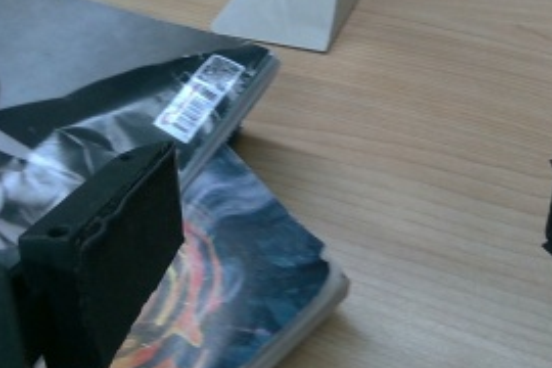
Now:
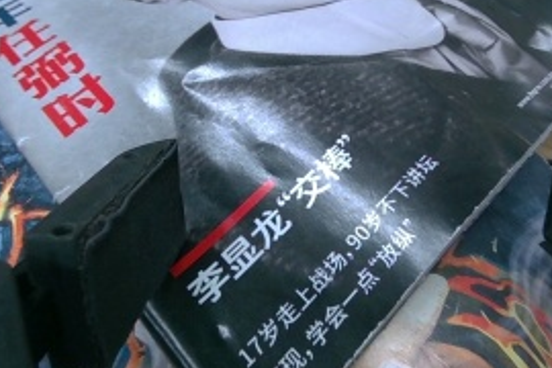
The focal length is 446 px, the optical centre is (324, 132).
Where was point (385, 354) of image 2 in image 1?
hidden
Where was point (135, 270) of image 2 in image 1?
on the gripper
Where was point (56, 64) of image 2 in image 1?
out of view
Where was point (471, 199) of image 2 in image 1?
hidden
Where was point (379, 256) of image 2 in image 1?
hidden
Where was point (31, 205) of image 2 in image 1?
out of view
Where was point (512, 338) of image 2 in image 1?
hidden
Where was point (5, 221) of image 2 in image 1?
out of view
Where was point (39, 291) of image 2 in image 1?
on the gripper
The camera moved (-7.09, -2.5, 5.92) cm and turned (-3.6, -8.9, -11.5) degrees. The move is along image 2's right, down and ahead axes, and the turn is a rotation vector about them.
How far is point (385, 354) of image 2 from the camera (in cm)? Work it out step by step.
In image 1: hidden, so can't triangulate
Depth ≈ 8.8 cm
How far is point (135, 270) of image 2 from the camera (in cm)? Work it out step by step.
In image 1: it moves with the camera, so can't triangulate
Depth ≈ 6.9 cm
